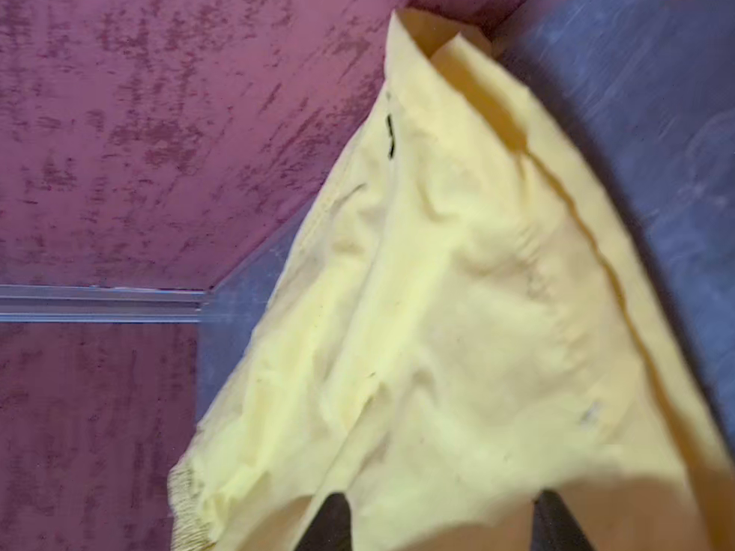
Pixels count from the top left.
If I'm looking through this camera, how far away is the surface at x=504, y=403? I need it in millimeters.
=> 192mm.
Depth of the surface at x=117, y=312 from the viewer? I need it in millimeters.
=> 726mm.
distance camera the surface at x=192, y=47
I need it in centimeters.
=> 26.0cm.
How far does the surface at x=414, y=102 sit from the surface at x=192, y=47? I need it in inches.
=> 4.9in.
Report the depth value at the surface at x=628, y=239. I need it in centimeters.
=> 15.9cm.
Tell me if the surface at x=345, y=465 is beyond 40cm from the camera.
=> No.
